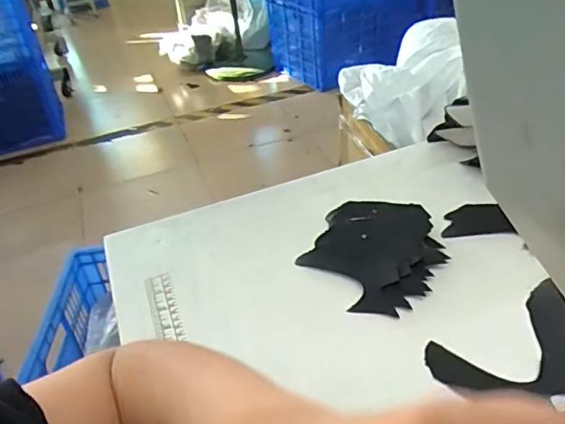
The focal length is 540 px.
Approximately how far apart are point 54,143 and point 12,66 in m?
0.359

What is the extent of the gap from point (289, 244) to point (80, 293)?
2.623 ft

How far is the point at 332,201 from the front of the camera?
631 millimetres

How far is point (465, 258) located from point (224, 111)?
230.7 centimetres

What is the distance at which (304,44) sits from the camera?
2.739 meters

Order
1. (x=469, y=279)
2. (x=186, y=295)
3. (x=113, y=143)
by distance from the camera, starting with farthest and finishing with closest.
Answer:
1. (x=113, y=143)
2. (x=186, y=295)
3. (x=469, y=279)

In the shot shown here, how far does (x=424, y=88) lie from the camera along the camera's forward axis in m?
1.053

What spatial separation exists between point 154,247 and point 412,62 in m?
0.732

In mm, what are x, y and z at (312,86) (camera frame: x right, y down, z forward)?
(153, -642, 2770)

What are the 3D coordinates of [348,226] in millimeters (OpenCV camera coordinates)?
(70, 16, 576)

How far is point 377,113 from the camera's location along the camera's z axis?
1.072m

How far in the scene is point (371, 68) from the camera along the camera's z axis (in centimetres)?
110.8

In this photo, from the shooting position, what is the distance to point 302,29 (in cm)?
268.7

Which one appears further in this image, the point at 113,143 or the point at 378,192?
the point at 113,143

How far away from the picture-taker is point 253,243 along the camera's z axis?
58.9 centimetres

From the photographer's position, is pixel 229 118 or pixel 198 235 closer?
pixel 198 235

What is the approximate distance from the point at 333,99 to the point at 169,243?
2.028 metres

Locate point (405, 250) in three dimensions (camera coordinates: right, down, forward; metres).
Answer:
(0.120, 0.038, 0.528)

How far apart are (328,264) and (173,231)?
0.624 ft

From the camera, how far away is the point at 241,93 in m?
2.897

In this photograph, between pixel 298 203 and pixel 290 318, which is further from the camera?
pixel 298 203

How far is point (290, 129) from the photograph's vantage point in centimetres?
244.0

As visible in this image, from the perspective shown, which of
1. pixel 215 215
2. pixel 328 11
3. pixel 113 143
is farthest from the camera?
pixel 328 11
